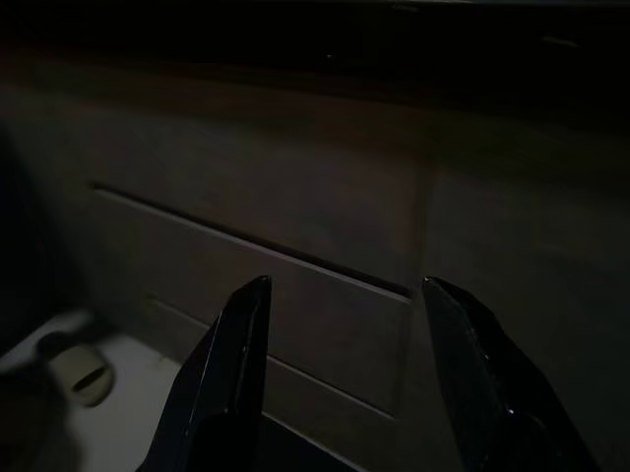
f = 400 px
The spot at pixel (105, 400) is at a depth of 88 centimetres.
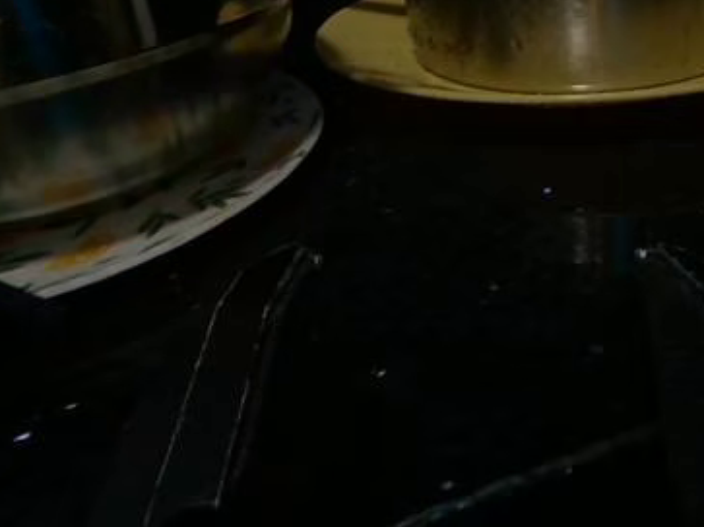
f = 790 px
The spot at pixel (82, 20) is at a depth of 19 centimetres.
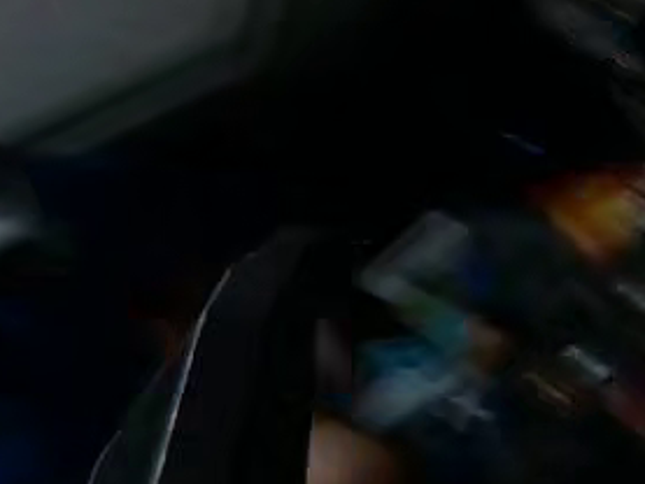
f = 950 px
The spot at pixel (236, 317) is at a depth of 9 centimetres.
